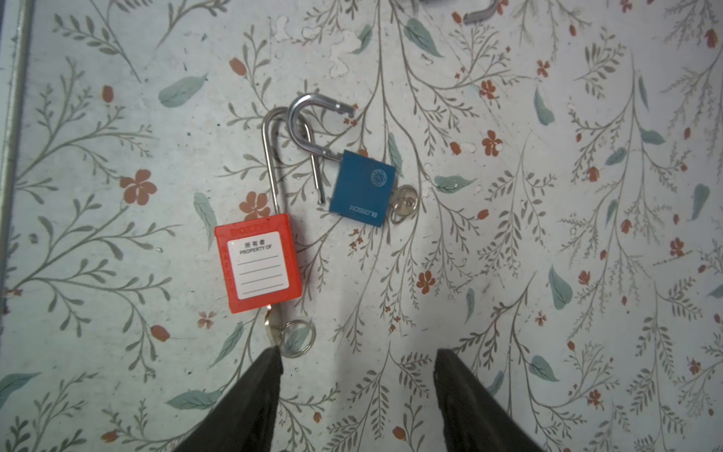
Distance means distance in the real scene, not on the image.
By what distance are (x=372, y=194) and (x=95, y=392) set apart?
0.19 meters

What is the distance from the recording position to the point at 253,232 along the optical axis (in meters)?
0.14

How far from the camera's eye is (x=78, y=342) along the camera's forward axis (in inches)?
5.57

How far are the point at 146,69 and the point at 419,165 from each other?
17.0cm

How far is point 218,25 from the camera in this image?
148 millimetres

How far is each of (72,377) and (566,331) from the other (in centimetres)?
33.3

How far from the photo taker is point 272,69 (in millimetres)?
154

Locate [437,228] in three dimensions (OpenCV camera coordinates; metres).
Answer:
(0.055, 0.007, 0.179)

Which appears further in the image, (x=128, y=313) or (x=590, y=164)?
(x=590, y=164)

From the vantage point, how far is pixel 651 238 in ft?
0.71

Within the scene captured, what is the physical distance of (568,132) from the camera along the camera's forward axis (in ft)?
0.64

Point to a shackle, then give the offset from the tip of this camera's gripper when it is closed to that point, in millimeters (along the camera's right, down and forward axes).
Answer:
(309, 117), offset (-30, -110, 65)

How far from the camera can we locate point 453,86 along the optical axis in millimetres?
176

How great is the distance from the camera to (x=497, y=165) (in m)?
0.18

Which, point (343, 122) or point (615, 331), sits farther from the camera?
point (615, 331)

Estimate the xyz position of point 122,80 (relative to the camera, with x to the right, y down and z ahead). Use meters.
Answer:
(-0.131, -0.071, 0.140)

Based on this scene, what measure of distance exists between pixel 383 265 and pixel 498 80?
149 mm

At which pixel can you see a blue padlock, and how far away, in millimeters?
[362,187], 152 millimeters

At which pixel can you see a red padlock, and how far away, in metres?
[258, 264], 0.139 metres

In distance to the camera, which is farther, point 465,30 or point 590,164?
point 590,164
